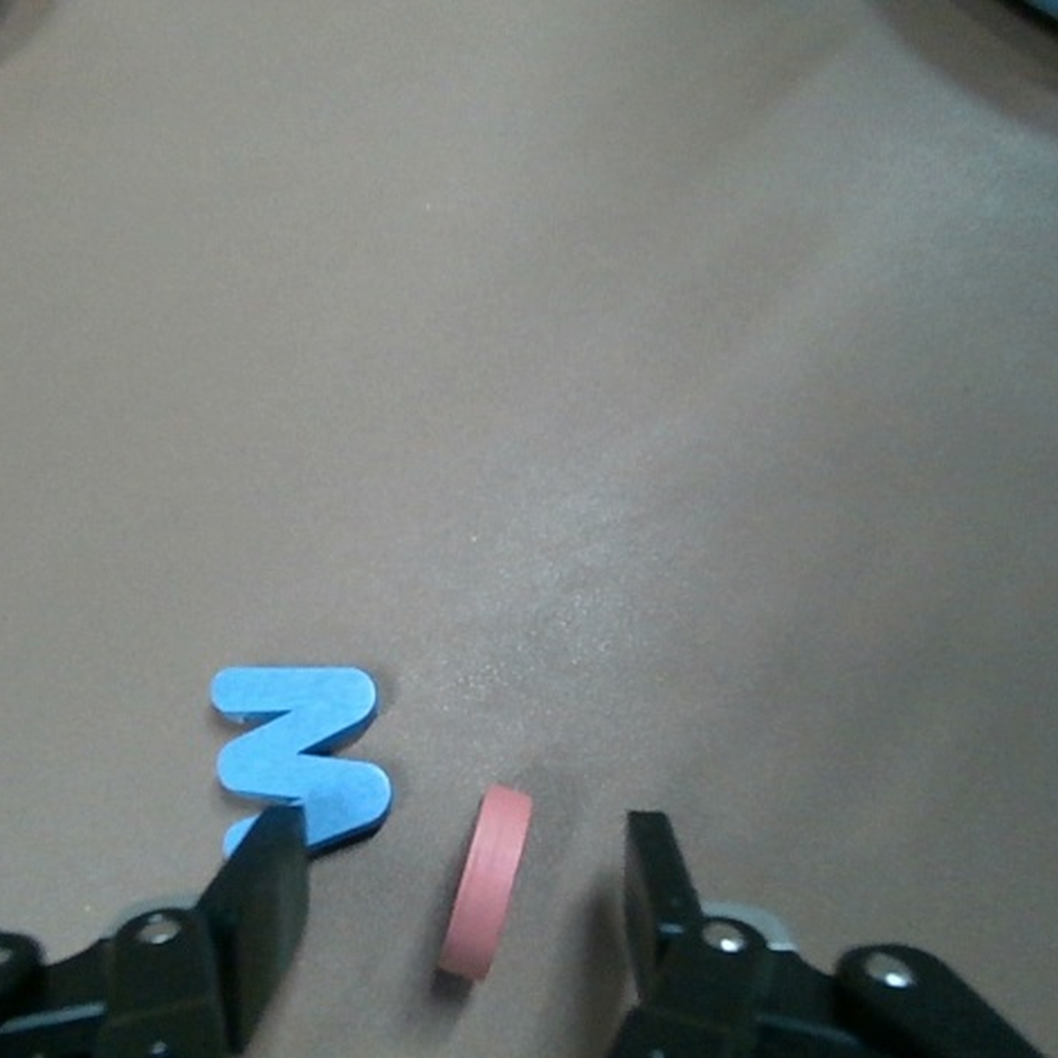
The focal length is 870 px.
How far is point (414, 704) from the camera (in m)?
0.177
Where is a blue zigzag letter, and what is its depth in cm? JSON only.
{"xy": [302, 760], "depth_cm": 16.3}
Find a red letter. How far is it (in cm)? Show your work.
Position in the image: (486, 881)
Edges: (462, 978), (511, 789)
Size in the image = sqrt((511 - 462)^2 + (978 - 789)^2) = 195 px
Actual size ≈ 3.0 cm
Depth = focal length * actual size / size in the image = 870 * 3.0 / 195 = 13.4 cm
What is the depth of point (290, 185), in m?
0.236
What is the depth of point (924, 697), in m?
0.189
